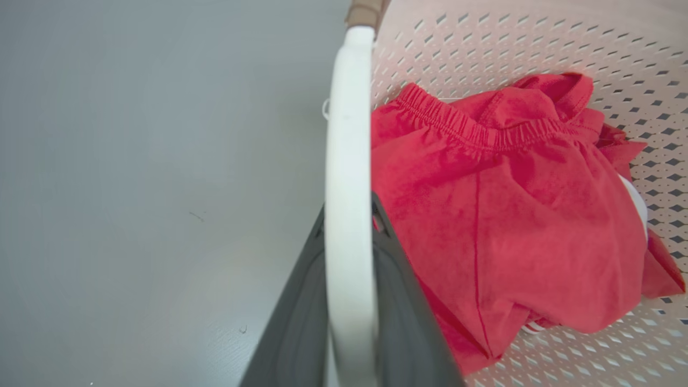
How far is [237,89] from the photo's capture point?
0.20 metres

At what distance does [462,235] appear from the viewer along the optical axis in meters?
0.14

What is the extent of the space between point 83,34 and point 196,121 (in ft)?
0.34

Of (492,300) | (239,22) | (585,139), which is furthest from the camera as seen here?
(239,22)

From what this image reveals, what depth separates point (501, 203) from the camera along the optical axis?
140 millimetres

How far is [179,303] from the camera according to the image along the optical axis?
0.611ft

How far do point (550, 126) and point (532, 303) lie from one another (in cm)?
10.4

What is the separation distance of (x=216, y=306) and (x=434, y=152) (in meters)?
0.19

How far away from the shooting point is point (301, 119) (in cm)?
20.5

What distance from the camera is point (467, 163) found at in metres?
0.16

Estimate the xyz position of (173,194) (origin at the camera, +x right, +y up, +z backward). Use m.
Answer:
(-0.123, -0.007, -0.187)

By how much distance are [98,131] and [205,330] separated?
0.535ft

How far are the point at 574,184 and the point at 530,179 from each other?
0.071 ft

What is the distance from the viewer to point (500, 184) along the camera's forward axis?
0.14 metres

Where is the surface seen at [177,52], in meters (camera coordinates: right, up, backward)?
(-0.123, 0.099, -0.190)

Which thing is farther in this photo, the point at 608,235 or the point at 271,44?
the point at 271,44

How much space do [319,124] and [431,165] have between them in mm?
94

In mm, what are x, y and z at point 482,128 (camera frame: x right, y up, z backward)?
(86, 35, -160)

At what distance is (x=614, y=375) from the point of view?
0.15 metres

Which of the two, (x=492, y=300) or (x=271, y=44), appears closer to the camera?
(x=492, y=300)

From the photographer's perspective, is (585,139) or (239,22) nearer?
(585,139)

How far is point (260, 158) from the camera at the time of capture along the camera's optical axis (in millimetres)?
199

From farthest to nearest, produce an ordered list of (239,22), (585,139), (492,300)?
(239,22) → (585,139) → (492,300)
